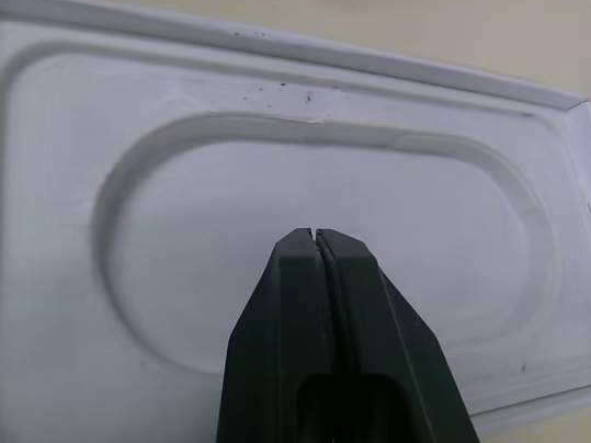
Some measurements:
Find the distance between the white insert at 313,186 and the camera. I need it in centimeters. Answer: 11.0 centimeters
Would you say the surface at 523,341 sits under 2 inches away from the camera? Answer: nope
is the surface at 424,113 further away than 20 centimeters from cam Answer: nope
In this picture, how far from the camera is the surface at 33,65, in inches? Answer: 3.5 inches
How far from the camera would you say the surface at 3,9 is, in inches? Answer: 3.4 inches
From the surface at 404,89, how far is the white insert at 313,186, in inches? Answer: 1.8 inches
